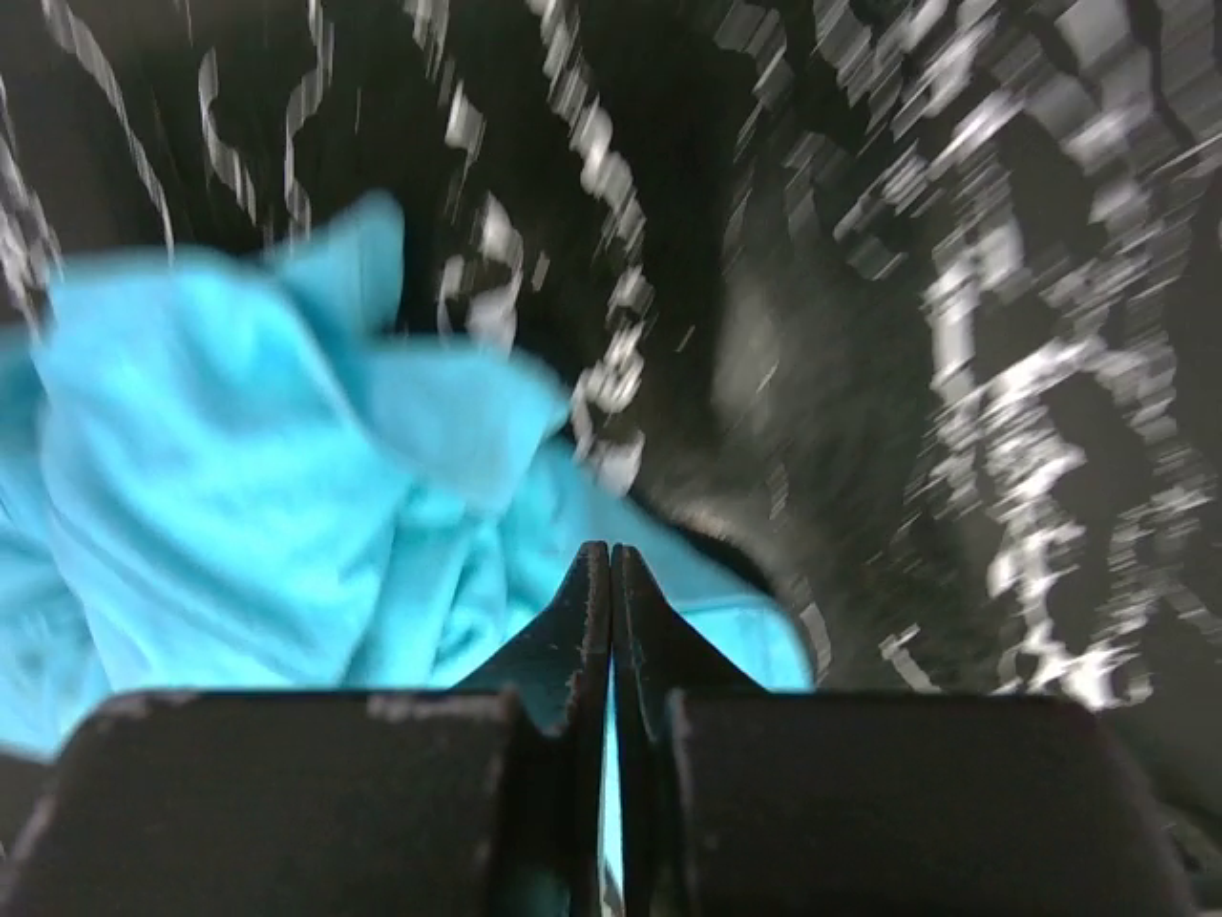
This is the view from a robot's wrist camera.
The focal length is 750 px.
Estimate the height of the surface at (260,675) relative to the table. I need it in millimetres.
It's 60 millimetres up.
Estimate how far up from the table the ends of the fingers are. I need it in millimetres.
I'd estimate 105 millimetres.
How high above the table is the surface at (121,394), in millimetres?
Its height is 49 millimetres.
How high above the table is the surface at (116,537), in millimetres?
Its height is 61 millimetres.
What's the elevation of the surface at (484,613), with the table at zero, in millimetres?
It's 24 millimetres up.
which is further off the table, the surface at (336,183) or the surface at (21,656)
It's the surface at (21,656).
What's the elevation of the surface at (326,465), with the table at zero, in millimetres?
Its height is 47 millimetres.
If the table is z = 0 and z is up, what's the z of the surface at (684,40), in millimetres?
It's 0 millimetres up.
